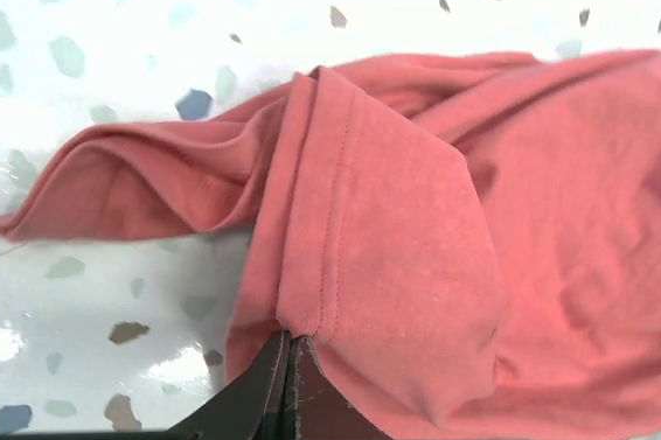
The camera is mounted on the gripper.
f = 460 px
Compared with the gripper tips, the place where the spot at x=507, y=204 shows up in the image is higher.
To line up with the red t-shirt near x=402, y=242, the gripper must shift right.
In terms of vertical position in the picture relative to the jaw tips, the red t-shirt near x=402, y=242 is further up.
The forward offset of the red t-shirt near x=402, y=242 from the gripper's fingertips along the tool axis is 40 mm.
